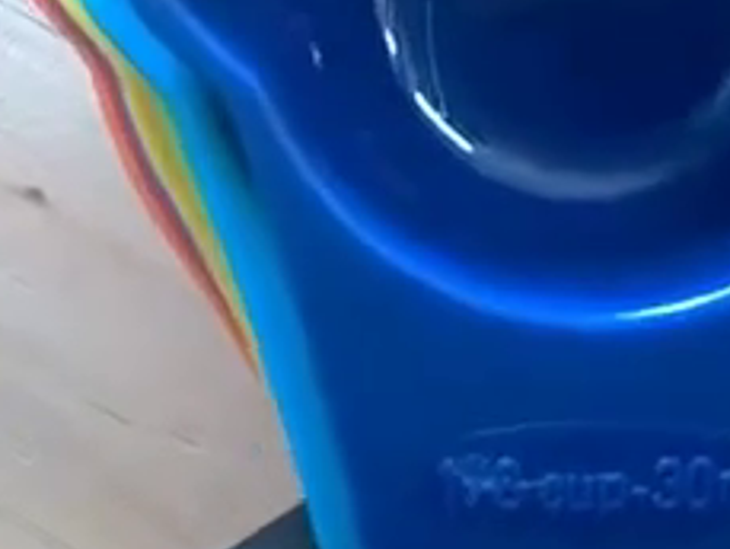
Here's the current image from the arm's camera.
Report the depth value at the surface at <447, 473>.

About 7.7 cm.

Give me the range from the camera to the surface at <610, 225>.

About 8.6 cm.

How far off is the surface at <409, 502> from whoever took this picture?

About 7.8 cm.

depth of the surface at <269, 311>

About 7.8 cm.

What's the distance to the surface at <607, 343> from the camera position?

About 7.1 cm.

